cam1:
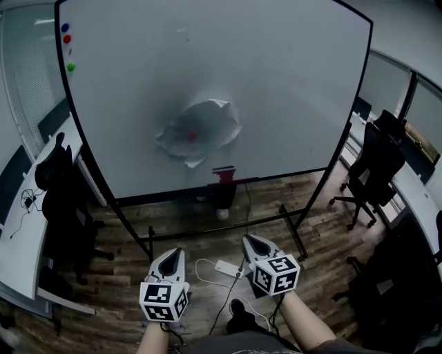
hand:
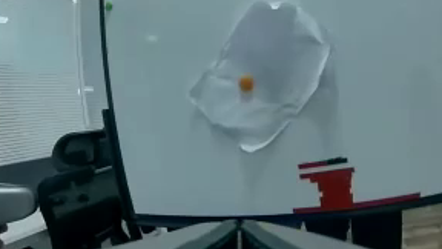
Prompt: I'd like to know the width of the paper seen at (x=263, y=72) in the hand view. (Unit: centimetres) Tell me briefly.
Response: Somewhere near 29.3 centimeters.

